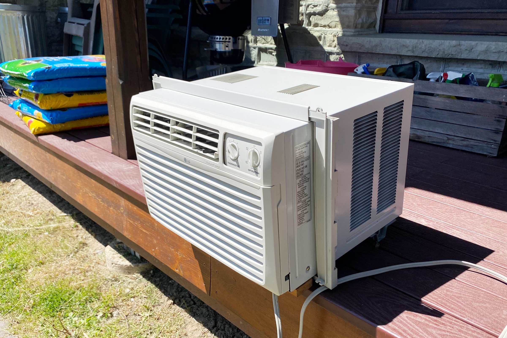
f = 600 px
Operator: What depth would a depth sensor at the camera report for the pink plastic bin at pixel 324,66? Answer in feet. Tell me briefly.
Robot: 9.4 ft from the camera.
